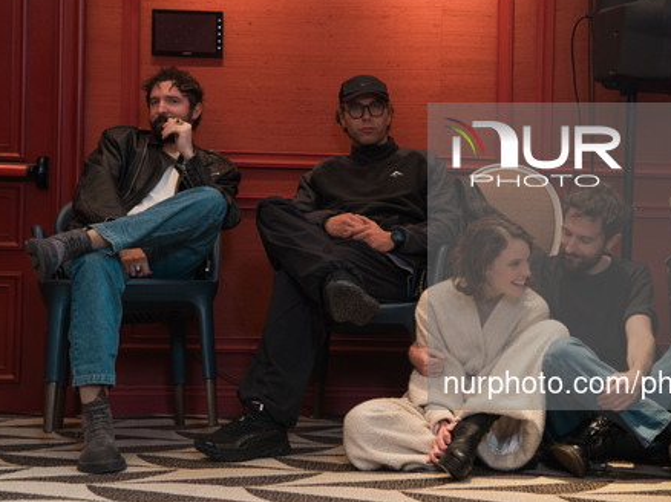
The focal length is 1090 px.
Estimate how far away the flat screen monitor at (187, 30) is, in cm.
370.7
